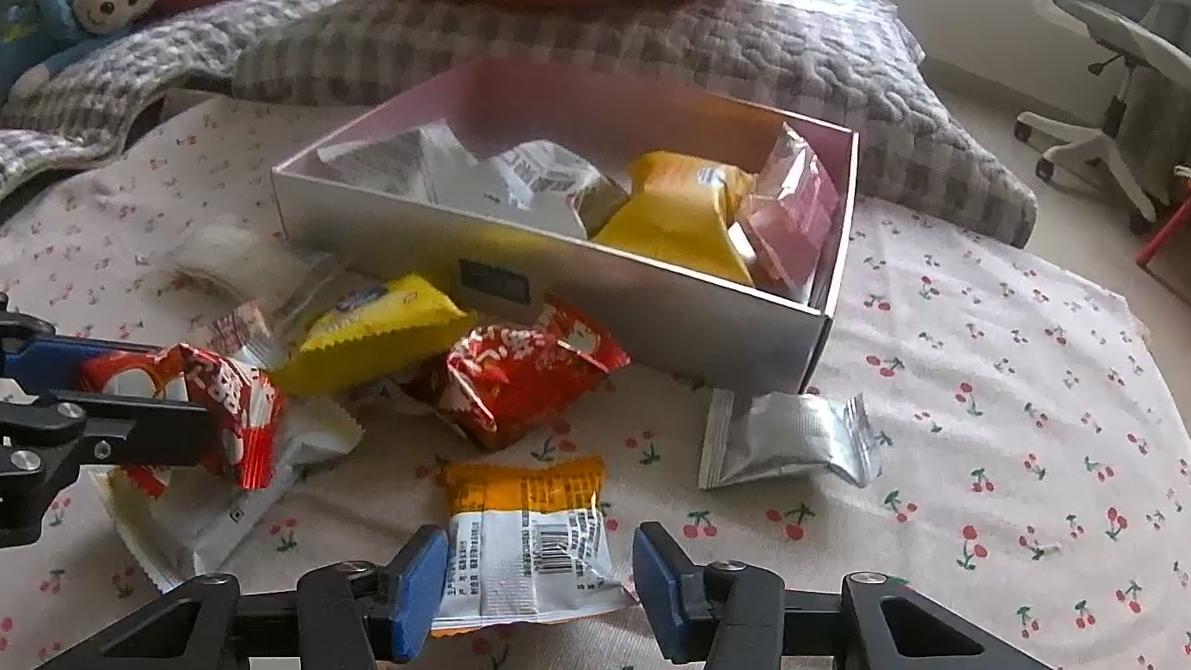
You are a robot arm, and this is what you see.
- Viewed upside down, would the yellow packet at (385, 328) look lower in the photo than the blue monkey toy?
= no
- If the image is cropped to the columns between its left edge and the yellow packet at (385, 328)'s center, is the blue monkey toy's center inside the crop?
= yes
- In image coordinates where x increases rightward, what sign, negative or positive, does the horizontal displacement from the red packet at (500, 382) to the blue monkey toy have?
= negative
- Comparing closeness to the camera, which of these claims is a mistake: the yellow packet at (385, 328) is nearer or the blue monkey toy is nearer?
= the blue monkey toy is nearer
